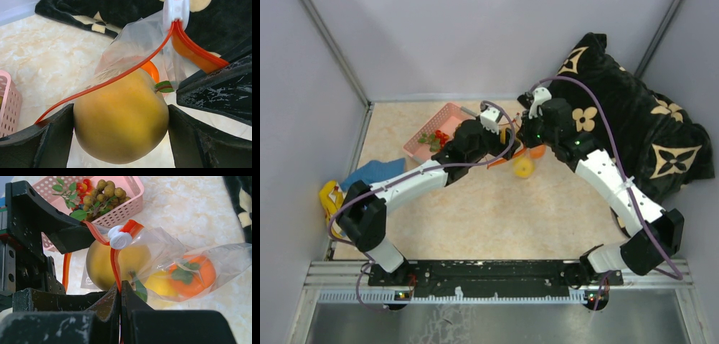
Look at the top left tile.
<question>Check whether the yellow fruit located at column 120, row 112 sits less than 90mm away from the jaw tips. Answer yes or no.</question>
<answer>yes</answer>
